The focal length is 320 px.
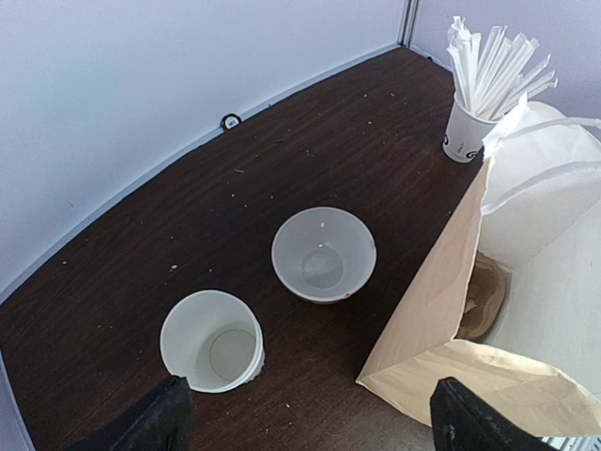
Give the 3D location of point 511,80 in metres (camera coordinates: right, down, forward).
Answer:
(0.317, -0.241, 0.385)

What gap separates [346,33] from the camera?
23.85 inches

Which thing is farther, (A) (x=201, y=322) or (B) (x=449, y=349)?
(A) (x=201, y=322)

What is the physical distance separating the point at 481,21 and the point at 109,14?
0.748m

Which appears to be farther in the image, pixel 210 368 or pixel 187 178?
pixel 187 178

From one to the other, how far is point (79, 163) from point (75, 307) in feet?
0.728

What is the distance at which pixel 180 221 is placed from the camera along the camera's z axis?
44.7 centimetres

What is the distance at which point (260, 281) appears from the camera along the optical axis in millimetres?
401

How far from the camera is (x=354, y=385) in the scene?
1.105ft

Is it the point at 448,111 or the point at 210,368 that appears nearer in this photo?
the point at 210,368

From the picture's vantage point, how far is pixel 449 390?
0.083m

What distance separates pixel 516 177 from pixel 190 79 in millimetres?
482

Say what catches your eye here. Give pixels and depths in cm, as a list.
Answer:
- shallow white bowl [324,254]: 40.3 cm
- lidless cup [211,340]: 33.5 cm
- bag [526,310]: 27.3 cm

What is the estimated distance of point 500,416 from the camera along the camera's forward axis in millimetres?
63

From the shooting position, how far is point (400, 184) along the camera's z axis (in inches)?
18.81

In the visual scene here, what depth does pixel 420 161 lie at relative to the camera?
0.504 meters

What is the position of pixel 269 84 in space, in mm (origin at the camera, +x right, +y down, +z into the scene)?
(-78, -299, 578)

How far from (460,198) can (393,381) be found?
35.0 cm
